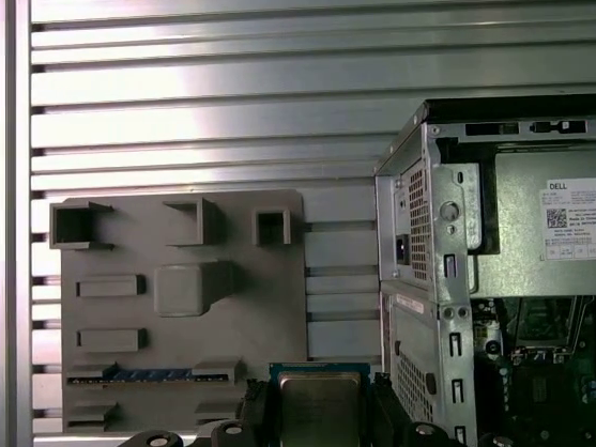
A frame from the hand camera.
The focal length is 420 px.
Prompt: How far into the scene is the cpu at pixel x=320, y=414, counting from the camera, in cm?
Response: Roughly 14.8 cm from the viewpoint.

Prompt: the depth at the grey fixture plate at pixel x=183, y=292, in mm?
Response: 234 mm from the camera.

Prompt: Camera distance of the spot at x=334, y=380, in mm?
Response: Somewhere near 149 mm.

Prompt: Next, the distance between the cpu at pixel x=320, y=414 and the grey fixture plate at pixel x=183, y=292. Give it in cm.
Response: roughly 11.5 cm

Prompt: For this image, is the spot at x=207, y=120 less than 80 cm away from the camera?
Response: yes

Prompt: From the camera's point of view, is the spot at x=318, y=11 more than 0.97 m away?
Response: no

